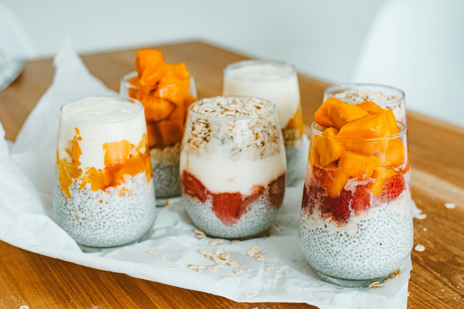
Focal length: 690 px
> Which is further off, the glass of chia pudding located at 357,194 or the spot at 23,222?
The spot at 23,222.
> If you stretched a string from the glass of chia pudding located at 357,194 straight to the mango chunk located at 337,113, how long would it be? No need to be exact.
Around 6 centimeters.
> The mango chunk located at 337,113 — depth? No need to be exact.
Around 48 centimeters.
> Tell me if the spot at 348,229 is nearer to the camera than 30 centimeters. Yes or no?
No.
